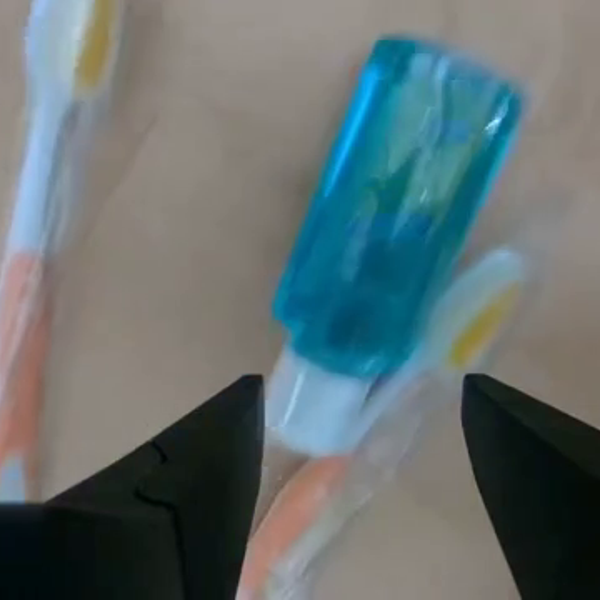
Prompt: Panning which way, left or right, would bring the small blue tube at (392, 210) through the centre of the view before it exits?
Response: right

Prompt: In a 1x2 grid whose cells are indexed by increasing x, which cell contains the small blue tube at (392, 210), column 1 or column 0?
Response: column 1

